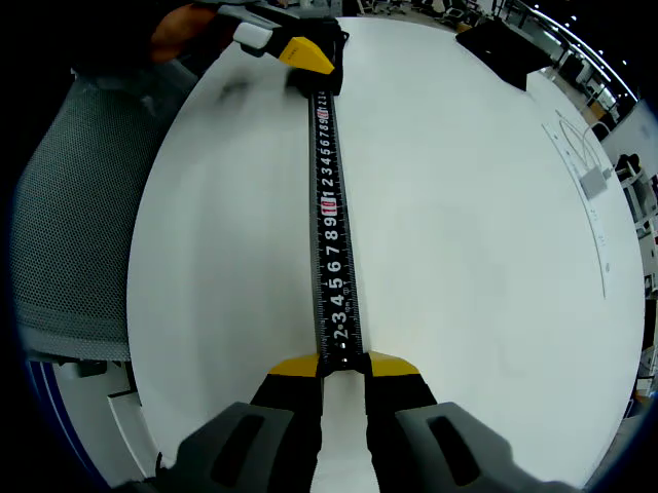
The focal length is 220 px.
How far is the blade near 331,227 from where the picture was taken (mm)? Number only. 134
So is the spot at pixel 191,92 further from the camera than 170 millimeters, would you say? yes
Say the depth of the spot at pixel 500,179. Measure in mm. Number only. 159
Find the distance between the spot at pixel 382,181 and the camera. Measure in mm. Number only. 157
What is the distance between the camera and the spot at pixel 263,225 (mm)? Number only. 149
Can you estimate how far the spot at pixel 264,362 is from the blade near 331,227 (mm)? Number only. 98
